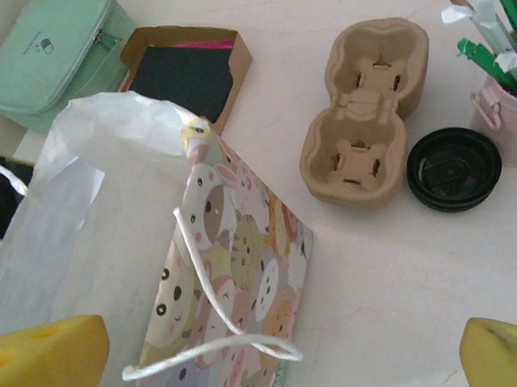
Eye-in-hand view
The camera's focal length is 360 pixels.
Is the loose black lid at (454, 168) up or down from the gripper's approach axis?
Down
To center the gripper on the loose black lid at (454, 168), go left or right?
Right
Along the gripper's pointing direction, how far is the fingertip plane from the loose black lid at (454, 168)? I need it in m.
0.295 m
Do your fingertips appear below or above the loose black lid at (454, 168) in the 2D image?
Below
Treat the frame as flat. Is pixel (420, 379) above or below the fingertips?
Below
